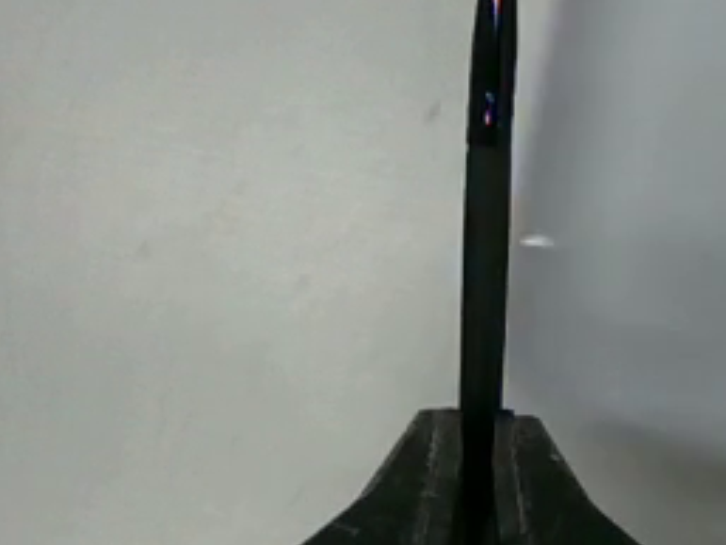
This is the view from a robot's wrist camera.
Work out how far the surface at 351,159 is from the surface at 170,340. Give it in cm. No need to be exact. 6 cm
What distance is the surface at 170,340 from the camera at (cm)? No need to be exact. 25 cm
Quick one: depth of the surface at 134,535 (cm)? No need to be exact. 25 cm
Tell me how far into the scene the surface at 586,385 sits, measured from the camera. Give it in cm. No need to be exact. 23 cm
